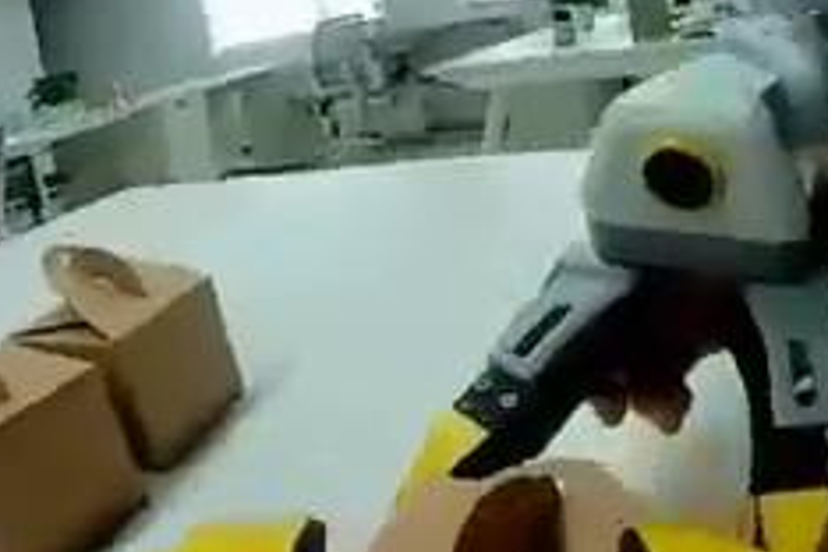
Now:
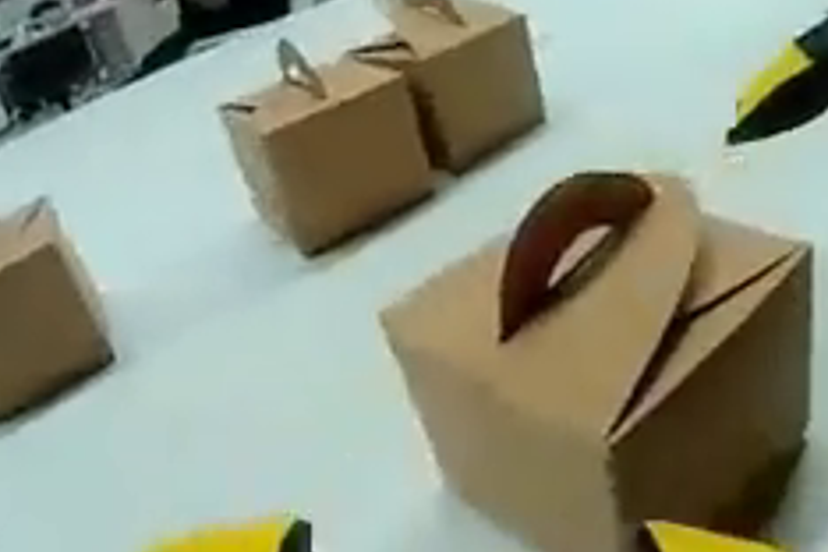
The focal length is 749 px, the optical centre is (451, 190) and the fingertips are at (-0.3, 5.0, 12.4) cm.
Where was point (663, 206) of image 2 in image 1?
[576, 513]
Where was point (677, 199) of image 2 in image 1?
[587, 503]
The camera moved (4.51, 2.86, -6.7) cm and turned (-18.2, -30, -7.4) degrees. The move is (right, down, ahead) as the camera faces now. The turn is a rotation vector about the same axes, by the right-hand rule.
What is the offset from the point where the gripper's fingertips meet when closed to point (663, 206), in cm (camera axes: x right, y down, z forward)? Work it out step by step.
Same point in image 1: (576, 513)
Lens distortion: large, but it mostly cancels out here
Corrected for the turn = (576, 513) rotated by (18.2, 30, 7.4) degrees = (991, 339)
Shift in x = 991 - 663 = 328 px
Pixels from centre = 991 - 451 = 540 px
Depth = (focal length * move right - pixels from centre * move ahead) / shift = (749 * 4.51 - 540 * (-6.7)) / 328 = (3377.99 - (-3618)) / 328 = 6995.99 / 328 = 21.3 cm
Right of the camera ~ 6.2 cm
Down from the camera ~ 0.5 cm
From the fingertips = (right, down, depth) - fingertips = (6.2, 0.5, 21.3) - (-0.3, 5.0, 12.4) = (6.5, -4.5, 8.9) cm
Between the fingers? no
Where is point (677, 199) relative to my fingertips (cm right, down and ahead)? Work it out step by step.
Same point in image 1: (587, 503)
Lens distortion: large, but it mostly cancels out here
Corrected for the turn = (587, 503) rotated by (18.2, 30, 7.4) degrees = (1009, 333)
Shift in x = 1009 - 677 = 332 px
Pixels from centre = 1009 - 451 = 558 px
Depth = (focal length * move right - pixels from centre * move ahead) / shift = (749 * 4.51 - 558 * (-6.7)) / 332 = (3377.99 - (-3738.6)) / 332 = 7116.59 / 332 = 21.4 cm
Right of the camera ~ 6.7 cm
Down from the camera ~ 0.3 cm
From the fingertips = (right, down, depth) - fingertips = (6.7, 0.3, 21.4) - (-0.3, 5.0, 12.4) = (7.0, -4.7, 9.0) cm
Between the fingers? no
